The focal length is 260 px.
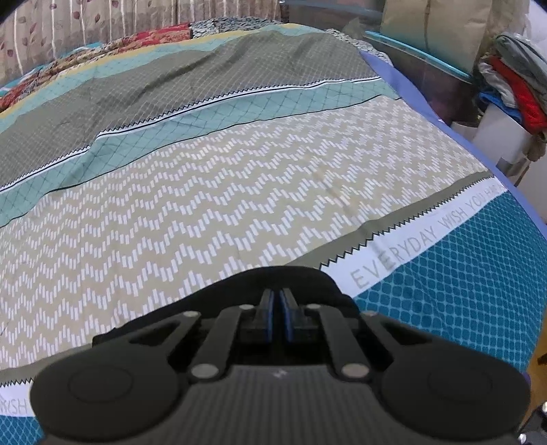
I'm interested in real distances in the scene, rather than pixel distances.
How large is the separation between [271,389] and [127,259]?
0.237 meters

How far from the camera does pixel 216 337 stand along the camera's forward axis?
7.4cm

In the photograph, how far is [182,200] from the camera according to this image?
27.7cm

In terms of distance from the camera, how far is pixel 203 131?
0.374 metres

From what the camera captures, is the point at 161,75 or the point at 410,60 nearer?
the point at 161,75

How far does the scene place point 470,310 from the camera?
7.82 inches

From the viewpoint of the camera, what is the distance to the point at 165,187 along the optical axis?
29.1 cm

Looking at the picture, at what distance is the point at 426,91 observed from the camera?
0.511 m

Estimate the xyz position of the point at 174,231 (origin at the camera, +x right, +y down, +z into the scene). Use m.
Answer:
(-0.111, -0.004, 0.251)

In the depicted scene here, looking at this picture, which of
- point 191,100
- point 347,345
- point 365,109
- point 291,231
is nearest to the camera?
point 347,345

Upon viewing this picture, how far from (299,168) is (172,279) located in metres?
0.203

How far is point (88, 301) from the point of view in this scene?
0.647ft

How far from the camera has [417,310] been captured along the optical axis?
0.202 m

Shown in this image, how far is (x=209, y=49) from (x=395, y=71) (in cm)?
45.4

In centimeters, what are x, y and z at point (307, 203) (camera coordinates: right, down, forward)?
(2.9, -3.5, 28.1)

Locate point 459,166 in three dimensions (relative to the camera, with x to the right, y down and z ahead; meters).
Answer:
(0.314, -0.121, 0.356)

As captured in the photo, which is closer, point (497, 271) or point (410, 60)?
point (497, 271)

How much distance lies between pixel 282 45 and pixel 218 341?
619 mm

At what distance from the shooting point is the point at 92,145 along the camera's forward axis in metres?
0.319

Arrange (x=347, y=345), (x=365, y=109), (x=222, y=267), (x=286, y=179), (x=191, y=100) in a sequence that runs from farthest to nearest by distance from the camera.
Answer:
(x=365, y=109) → (x=191, y=100) → (x=286, y=179) → (x=222, y=267) → (x=347, y=345)

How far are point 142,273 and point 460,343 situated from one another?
1.023 feet

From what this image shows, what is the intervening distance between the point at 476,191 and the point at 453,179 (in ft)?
0.155

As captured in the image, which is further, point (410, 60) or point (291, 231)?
point (410, 60)
